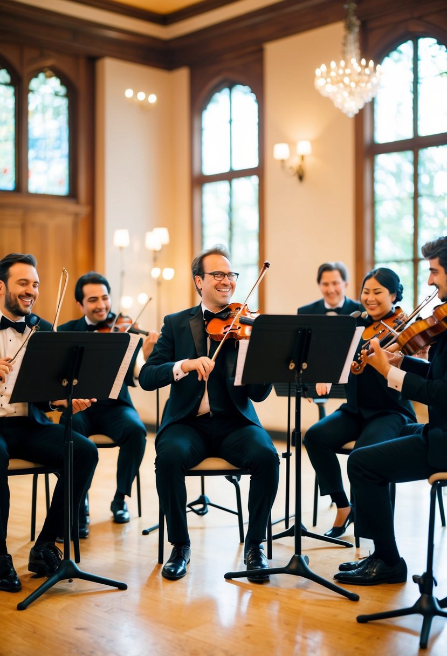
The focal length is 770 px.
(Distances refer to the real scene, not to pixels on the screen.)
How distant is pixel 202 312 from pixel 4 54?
4603 mm

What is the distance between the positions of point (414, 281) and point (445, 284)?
3.51 meters

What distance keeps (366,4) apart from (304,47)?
676 mm

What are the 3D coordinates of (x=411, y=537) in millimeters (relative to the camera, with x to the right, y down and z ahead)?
(919, 1023, 3738)

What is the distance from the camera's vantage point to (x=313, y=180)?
679 cm

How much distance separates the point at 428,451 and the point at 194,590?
1075 millimetres

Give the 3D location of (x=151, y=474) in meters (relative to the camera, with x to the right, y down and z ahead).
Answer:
(-0.51, 1.04, 5.45)

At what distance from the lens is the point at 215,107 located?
777cm

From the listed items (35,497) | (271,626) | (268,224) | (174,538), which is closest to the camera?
(271,626)

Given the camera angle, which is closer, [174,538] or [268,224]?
[174,538]

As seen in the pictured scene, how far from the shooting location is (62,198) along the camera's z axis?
7.49 m

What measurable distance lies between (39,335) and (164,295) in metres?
5.24

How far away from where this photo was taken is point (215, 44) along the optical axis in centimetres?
755

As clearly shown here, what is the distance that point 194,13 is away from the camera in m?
7.54

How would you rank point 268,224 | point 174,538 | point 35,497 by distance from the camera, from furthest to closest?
1. point 268,224
2. point 35,497
3. point 174,538

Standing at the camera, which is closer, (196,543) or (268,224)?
(196,543)

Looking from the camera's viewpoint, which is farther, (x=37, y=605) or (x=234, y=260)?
(x=234, y=260)

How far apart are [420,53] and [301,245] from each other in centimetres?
187

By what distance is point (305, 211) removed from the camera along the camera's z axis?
6848 millimetres

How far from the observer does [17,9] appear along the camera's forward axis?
22.6ft

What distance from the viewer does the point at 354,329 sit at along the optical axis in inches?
115

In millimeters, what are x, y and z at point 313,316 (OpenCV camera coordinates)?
(339, -44, 2881)

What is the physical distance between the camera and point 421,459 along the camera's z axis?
2943mm
